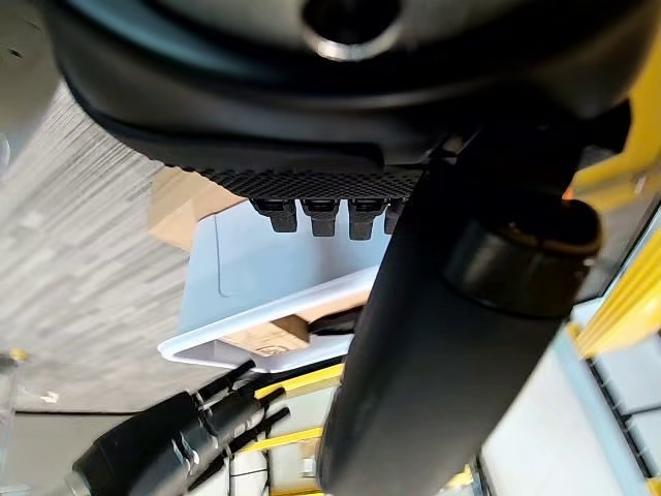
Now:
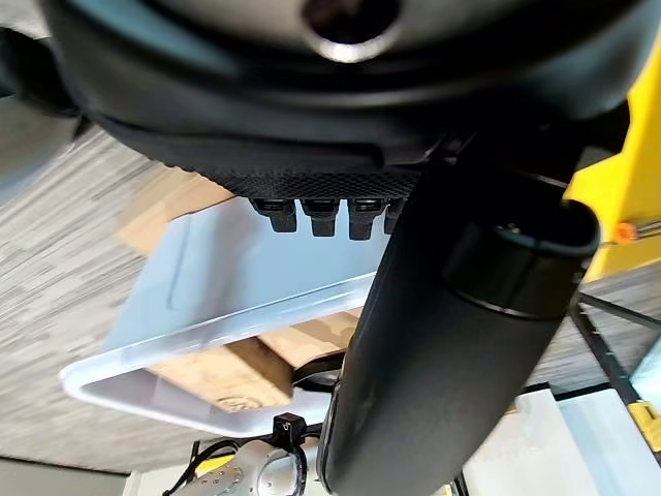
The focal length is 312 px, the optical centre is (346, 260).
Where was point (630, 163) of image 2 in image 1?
hidden
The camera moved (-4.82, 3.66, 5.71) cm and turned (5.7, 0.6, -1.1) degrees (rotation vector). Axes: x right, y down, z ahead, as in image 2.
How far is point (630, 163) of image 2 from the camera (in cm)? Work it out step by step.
Same point in image 1: hidden, so can't triangulate
Estimated depth ≈ 54.9 cm
